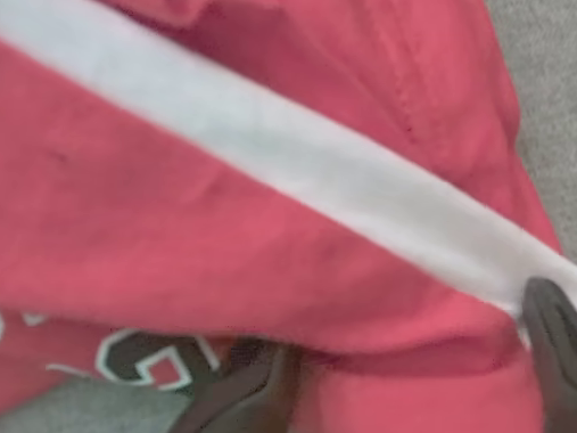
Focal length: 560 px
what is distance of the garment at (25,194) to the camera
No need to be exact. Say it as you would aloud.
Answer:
eight centimetres
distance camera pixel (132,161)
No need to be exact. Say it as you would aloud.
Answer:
eight centimetres
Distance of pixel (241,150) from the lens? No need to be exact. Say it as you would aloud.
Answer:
eight centimetres
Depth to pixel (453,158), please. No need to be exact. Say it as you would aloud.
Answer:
nine centimetres
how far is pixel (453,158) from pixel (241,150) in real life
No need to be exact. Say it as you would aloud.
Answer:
three centimetres
